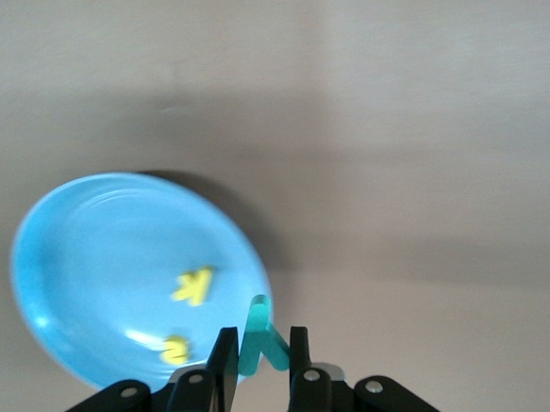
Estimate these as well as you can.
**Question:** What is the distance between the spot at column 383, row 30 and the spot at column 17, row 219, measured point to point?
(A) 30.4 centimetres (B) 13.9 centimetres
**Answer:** (A) 30.4 centimetres

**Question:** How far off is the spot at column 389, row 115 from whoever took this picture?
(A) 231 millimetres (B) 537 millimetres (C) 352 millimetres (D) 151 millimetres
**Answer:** (A) 231 millimetres

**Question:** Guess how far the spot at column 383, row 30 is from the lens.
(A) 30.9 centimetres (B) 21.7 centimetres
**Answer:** (B) 21.7 centimetres

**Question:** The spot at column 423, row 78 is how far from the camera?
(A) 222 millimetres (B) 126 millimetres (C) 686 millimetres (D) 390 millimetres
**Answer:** (A) 222 millimetres

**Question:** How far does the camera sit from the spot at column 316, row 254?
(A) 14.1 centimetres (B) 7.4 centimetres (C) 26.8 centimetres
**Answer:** (C) 26.8 centimetres

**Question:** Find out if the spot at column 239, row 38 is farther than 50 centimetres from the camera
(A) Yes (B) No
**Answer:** (B) No

